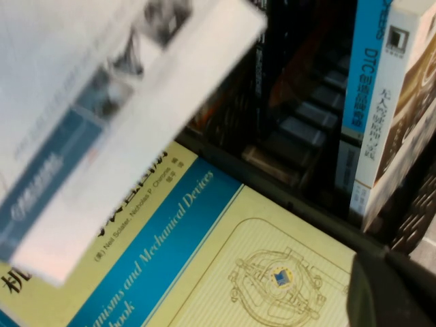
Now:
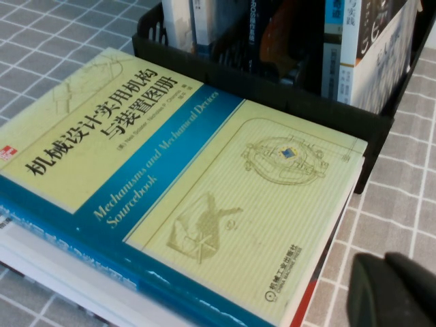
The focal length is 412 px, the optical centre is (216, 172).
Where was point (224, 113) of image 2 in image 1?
[216, 208]
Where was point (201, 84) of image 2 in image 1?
[195, 157]
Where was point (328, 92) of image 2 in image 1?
[343, 183]
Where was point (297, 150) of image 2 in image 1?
[292, 274]
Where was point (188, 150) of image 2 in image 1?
[171, 266]
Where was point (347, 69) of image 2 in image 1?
[362, 187]
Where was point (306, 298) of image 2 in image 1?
out of view
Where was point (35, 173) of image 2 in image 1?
[11, 290]
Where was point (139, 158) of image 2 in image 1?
[118, 275]
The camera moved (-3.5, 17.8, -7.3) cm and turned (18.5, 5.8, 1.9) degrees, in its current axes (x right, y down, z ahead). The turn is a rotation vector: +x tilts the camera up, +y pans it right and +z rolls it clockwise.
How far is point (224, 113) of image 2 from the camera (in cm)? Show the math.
Match in image 1: (216, 208)
Lens distortion: small
Without the rotation = (216, 208) rotated by (-18.5, -5.8, -1.9) degrees = (176, 352)
Shift in y = 352 - 113 = 239 px
Pixels from centre = 352 - 172 = 180 px
Depth = (focal length * move down - pixels from centre * move ahead) / shift = (412 * 17.8 - 180 * (-7.3)) / 239 = (7333.6 - (-1314)) / 239 = 8647.6 / 239 = 36.2 cm
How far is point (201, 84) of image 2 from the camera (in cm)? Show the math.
Match in image 1: (195, 157)
Lens distortion: small
Without the rotation = (195, 157) rotated by (-18.5, -5.8, -1.9) degrees = (152, 296)
Shift in y = 296 - 84 = 212 px
Pixels from centre = 296 - 172 = 124 px
Depth = (focal length * move down - pixels from centre * move ahead) / shift = (412 * 17.8 - 124 * (-7.3)) / 212 = (7333.6 - (-905.2)) / 212 = 8238.8 / 212 = 38.9 cm
